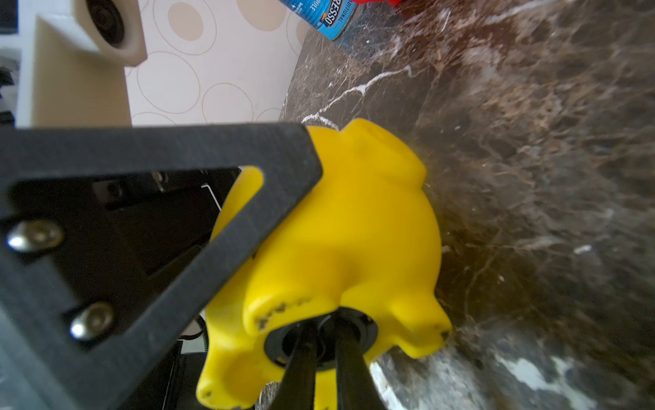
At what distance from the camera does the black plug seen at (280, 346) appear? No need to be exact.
roughly 8 centimetres
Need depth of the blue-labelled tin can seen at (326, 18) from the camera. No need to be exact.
roughly 29 centimetres
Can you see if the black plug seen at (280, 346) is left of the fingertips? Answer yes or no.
yes
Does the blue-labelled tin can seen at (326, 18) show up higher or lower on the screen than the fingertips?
higher
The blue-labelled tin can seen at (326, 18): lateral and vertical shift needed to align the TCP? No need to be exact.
0 centimetres left, 15 centimetres up
